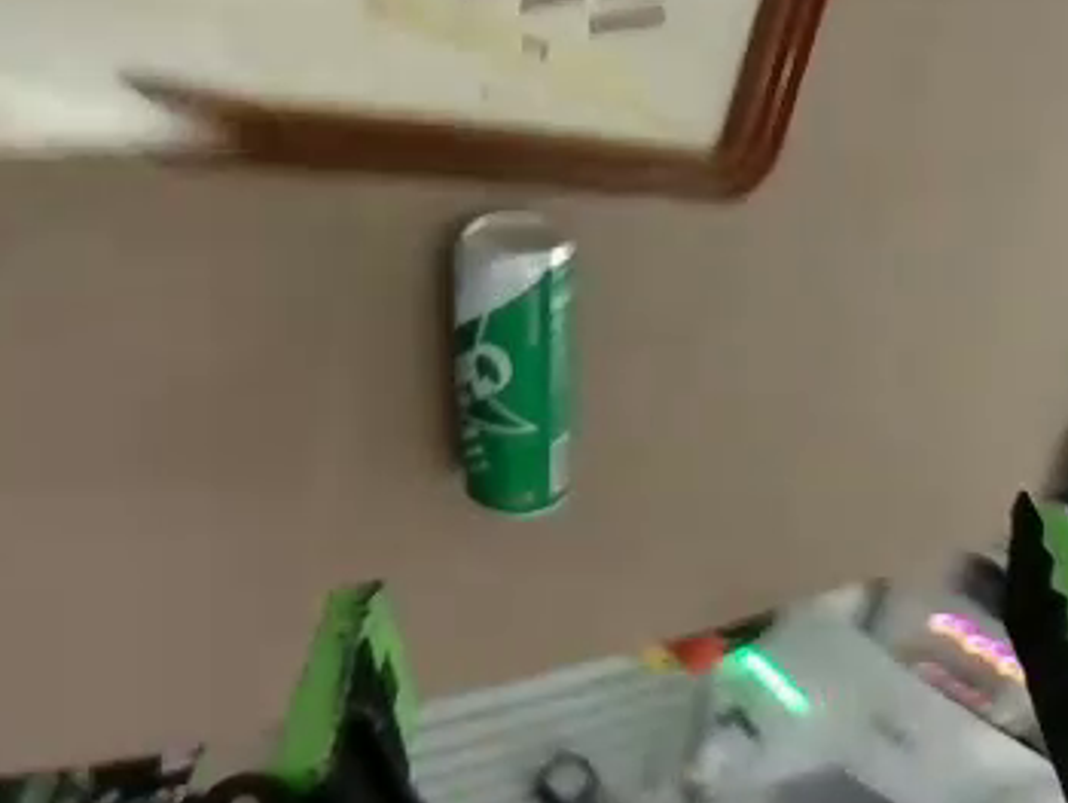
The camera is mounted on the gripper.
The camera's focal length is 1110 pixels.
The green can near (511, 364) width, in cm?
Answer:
Probably around 5.4 cm.
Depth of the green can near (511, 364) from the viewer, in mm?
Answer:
466 mm or so.
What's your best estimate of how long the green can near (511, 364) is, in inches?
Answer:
Estimated 5.5 in.
